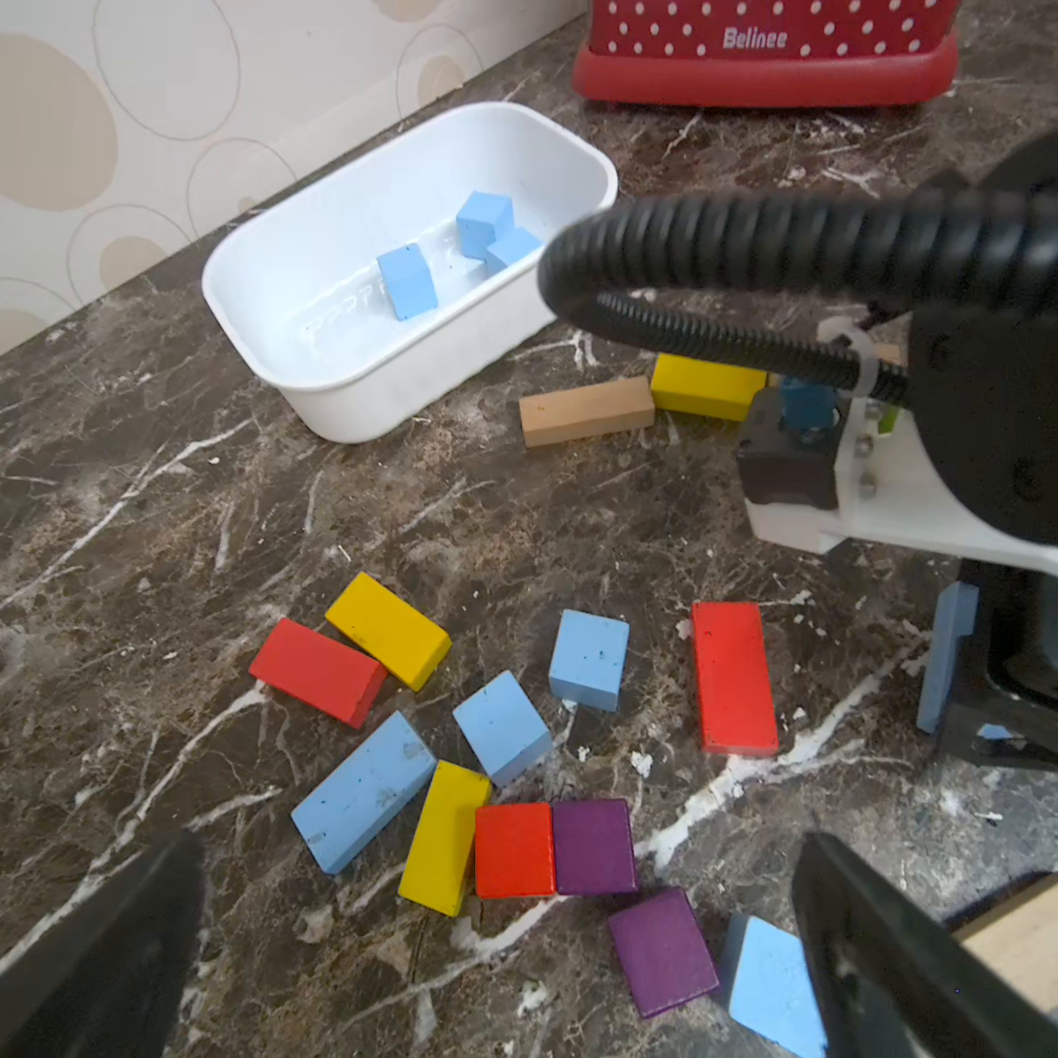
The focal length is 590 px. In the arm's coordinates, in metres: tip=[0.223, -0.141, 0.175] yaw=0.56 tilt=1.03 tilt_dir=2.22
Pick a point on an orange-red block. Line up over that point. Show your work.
Orange-red block: pixel (302, 662)
Spot straight below the gripper: (559, 893)
Gap right in the picture ≈ -0.119 m
Gap up in the picture ≈ 0.092 m
Picture right, in the arm's axes = (cos(yaw), sin(yaw)) = (cos(0.56), sin(0.56)) = (0.847, 0.531)
Picture up, in the arm's axes = (-sin(yaw), cos(yaw)) = (-0.531, 0.847)
Move = gap right · picture right + gap up · picture up = -0.119 · (0.847, 0.531) + 0.092 · (-0.531, 0.847) = (-0.150, 0.015) m
Goal = tip + move = (0.223, -0.141) + (-0.150, 0.015) = (0.073, -0.126) m
Length of the move = √((-0.150)² + 0.015²) = 0.151 m
Lined up already (within 0.02 m)? 0.151 ≥ 0.02, so no
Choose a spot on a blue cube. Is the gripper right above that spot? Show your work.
Blue cube: pixel (590, 651)
Spot straight below the gripper: (559, 893)
Gap right in the picture ≈ 0.018 m
Gap up in the picture ≈ 0.084 m
Picture right, in the arm's axes = (cos(yaw), sin(yaw)) = (cos(0.56), sin(0.56)) = (0.847, 0.531)
Picture up, in the arm's axes = (-sin(yaw), cos(yaw)) = (-0.531, 0.847)
Move = gap right · picture right + gap up · picture up = 0.018 · (0.847, 0.531) + 0.084 · (-0.531, 0.847) = (-0.029, 0.081) m
Goal = tip + move = (0.223, -0.141) + (-0.029, 0.081) = (0.194, -0.060) m
Length of the move = √((-0.029)² + 0.081²) = 0.086 m
Lined up (within 0.02 m)? 0.086 ≥ 0.02, so no
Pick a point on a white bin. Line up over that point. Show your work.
White bin: pixel (296, 294)
Spot straight below the gripper: (559, 893)
Gap right in the picture ≈ -0.166 m
Gap up in the picture ≈ 0.347 m
Picture right, in the arm's axes = (cos(yaw), sin(yaw)) = (cos(0.56), sin(0.56)) = (0.847, 0.531)
Picture up, in the arm's axes = (-sin(yaw), cos(yaw)) = (-0.531, 0.847)
Move = gap right · picture right + gap up · picture up = -0.166 · (0.847, 0.531) + 0.347 · (-0.531, 0.847) = (-0.325, 0.206) m
Goal = tip + move = (0.223, -0.141) + (-0.325, 0.206) = (-0.102, 0.065) m
Length of the move = √((-0.325)² + 0.206²) = 0.385 m
Lined up already (within 0.02 m)? 0.385 ≥ 0.02, so no
